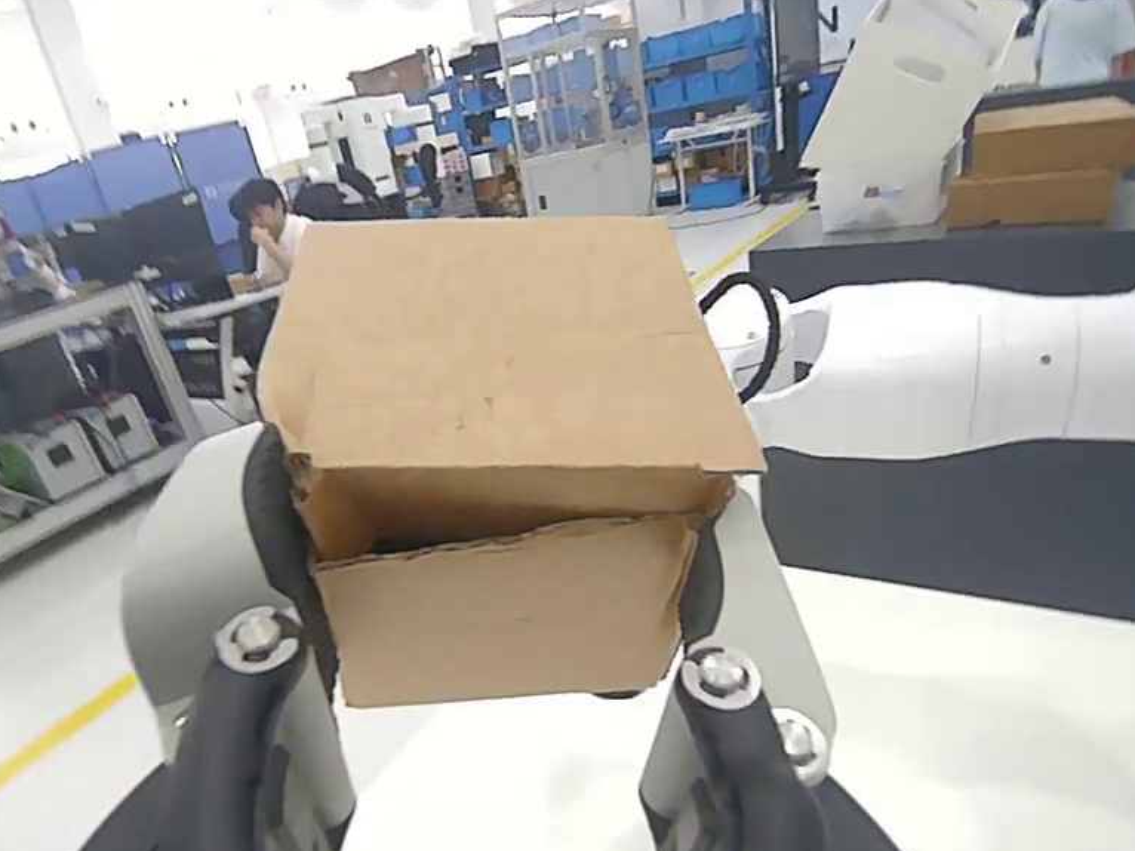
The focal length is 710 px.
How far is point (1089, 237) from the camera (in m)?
0.908
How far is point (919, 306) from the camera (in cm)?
41.8
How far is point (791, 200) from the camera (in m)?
6.542
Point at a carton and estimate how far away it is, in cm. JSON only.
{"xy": [510, 418], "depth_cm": 11.3}
